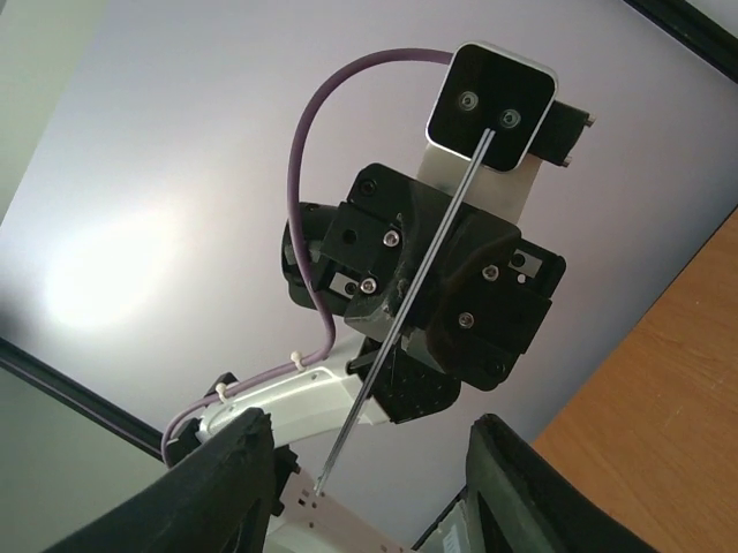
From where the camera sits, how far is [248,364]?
77.2 centimetres

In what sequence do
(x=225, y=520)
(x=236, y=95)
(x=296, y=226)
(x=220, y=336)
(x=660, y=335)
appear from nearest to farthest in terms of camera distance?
1. (x=225, y=520)
2. (x=296, y=226)
3. (x=660, y=335)
4. (x=236, y=95)
5. (x=220, y=336)

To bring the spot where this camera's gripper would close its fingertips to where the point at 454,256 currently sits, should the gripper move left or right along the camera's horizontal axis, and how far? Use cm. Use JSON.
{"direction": "right", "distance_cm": 2.5}

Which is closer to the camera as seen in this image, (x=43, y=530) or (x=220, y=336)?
(x=220, y=336)

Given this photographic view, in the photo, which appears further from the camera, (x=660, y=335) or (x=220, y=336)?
(x=220, y=336)

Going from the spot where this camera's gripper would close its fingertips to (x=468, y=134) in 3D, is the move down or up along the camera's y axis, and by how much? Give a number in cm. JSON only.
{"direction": "up", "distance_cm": 9.1}

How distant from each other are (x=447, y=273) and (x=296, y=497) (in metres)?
0.389

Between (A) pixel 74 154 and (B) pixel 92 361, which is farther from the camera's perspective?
(B) pixel 92 361

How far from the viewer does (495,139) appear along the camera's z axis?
0.184 meters

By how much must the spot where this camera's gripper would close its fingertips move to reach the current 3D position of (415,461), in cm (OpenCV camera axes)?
(8.3, 30.3, 71.2)

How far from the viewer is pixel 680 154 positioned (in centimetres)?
66.5

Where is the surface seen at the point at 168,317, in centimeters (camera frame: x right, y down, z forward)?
(-33.7, 7.3, 75.8)

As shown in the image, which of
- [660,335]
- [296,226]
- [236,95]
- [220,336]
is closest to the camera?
[296,226]

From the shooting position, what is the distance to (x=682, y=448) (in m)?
0.471

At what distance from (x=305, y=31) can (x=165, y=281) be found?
0.447 metres

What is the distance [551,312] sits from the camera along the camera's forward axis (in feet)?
2.400

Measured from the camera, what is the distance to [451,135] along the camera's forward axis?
0.188 metres

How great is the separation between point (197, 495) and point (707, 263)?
2.351 feet

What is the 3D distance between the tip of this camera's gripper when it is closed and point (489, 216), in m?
0.100

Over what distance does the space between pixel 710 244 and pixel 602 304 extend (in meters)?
0.170

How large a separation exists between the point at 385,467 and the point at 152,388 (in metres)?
0.438

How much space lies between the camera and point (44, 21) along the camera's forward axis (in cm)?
66.3

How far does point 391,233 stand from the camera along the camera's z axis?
0.619 feet

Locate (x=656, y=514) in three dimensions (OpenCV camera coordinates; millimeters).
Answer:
(293, 245, 454)

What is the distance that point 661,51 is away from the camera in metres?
0.635

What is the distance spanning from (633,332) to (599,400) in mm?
112

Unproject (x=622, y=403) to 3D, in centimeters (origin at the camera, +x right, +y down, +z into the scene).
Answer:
(33.1, 16.9, 58.4)
